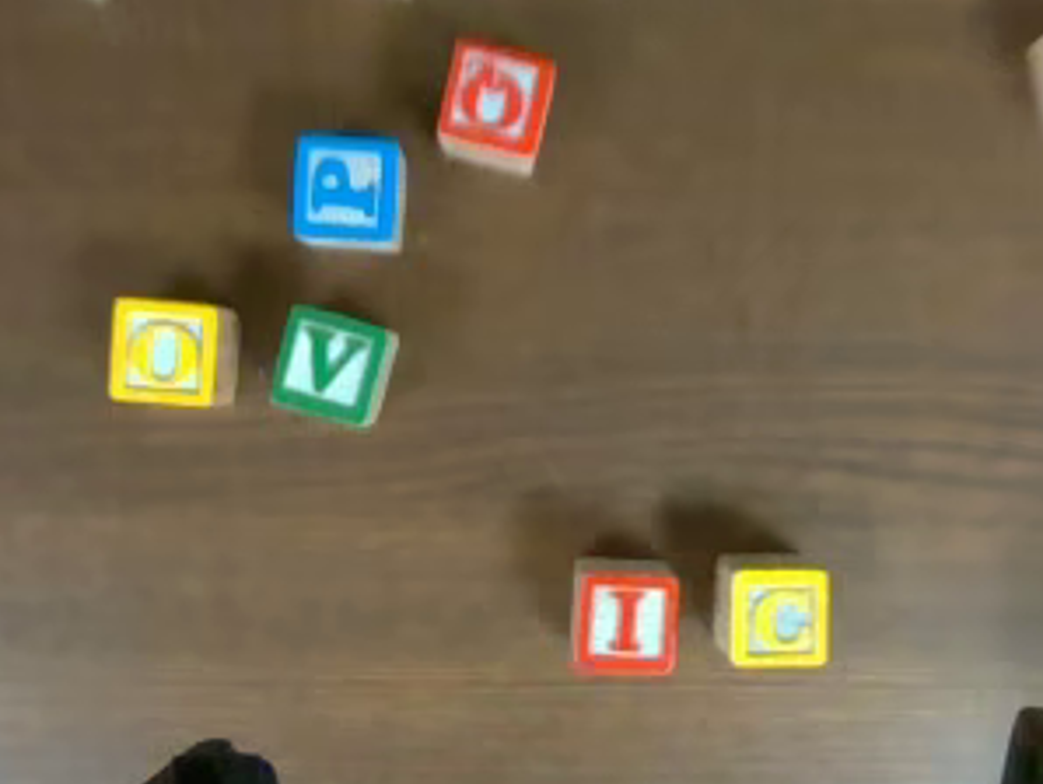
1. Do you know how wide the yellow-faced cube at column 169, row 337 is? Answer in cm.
3.5 centimeters, roughly.
